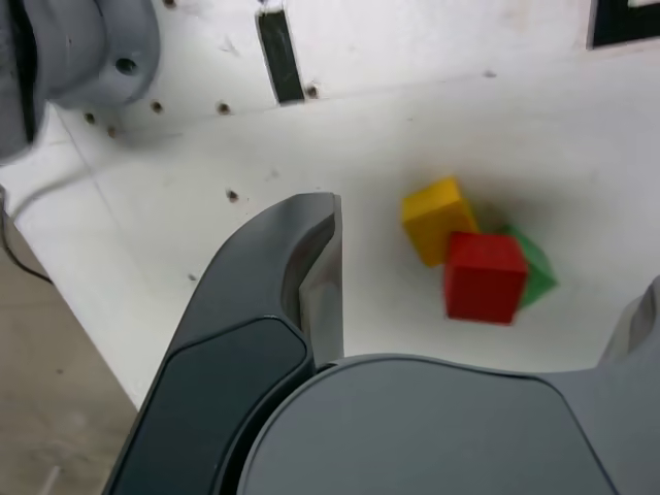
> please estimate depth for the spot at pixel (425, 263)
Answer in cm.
about 28.2 cm
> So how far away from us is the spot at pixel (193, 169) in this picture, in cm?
about 30.7 cm
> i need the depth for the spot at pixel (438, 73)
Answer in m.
about 0.240 m
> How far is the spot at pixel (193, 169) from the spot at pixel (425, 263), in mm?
about 186 mm
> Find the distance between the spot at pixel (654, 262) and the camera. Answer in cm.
about 27.7 cm
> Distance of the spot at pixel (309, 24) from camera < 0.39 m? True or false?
true
